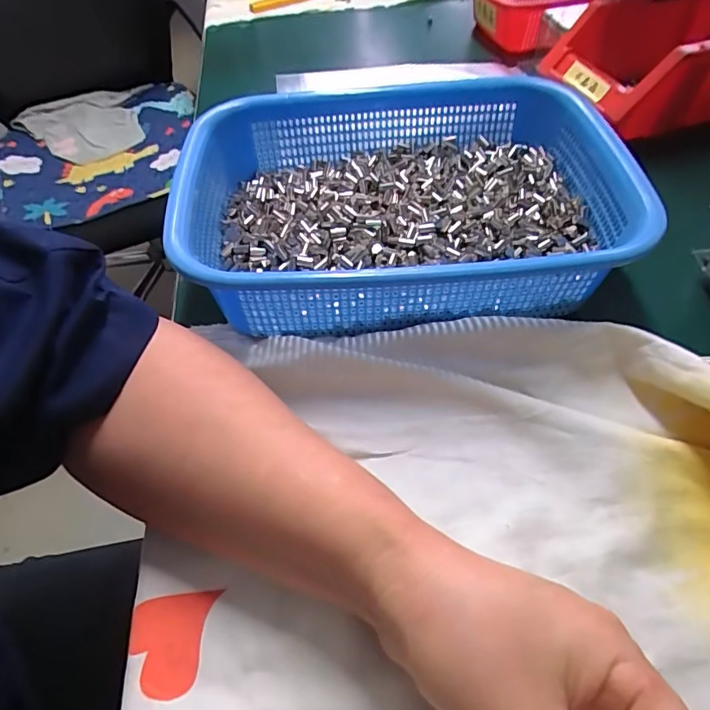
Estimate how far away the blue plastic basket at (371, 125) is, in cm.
33.5
